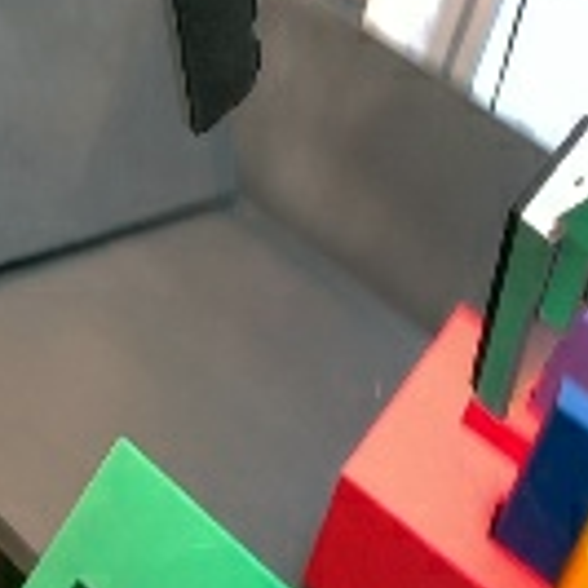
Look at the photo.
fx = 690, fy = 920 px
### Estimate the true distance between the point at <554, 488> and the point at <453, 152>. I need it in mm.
321 millimetres

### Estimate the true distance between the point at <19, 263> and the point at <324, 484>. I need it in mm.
206 millimetres

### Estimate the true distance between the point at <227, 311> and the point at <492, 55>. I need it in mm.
346 millimetres

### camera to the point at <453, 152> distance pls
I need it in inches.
22.4 inches

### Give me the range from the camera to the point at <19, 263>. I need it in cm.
41.5 centimetres

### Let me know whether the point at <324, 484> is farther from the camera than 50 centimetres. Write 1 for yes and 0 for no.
0

